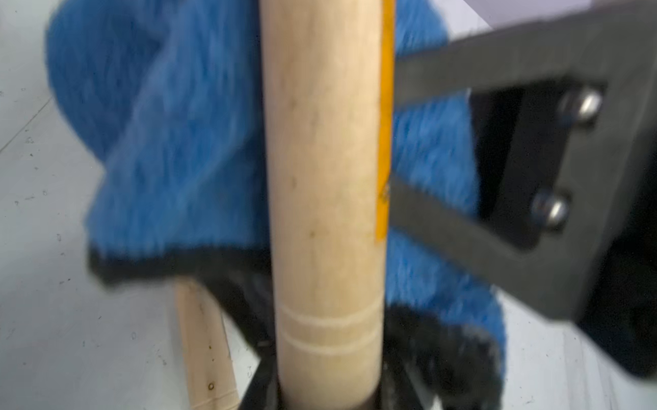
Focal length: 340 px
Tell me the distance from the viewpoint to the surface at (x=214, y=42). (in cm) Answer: 5.9 centimeters.
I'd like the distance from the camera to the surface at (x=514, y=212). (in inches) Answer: 3.3 inches.
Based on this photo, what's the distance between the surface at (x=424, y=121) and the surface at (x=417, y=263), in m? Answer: 0.032 meters.
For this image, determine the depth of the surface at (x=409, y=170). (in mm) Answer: 82 millimeters.
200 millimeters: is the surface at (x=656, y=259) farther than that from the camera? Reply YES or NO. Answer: NO.
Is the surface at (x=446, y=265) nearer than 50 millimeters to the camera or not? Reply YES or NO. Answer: NO.
